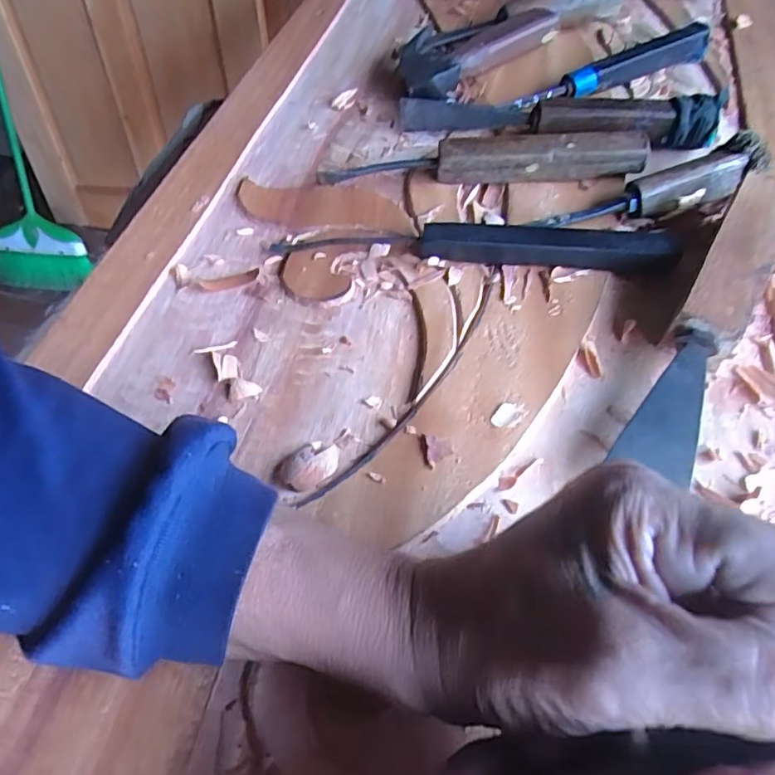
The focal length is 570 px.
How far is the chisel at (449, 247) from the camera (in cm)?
34.8
